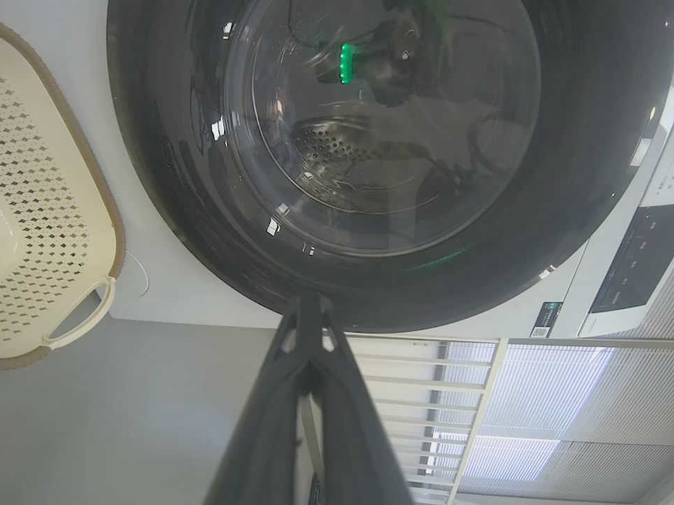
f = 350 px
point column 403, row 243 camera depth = 14.6in
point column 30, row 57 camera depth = 11.2in
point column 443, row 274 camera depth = 14.5in
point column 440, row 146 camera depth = 12.8in
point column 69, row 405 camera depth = 17.9in
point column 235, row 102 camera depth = 12.6in
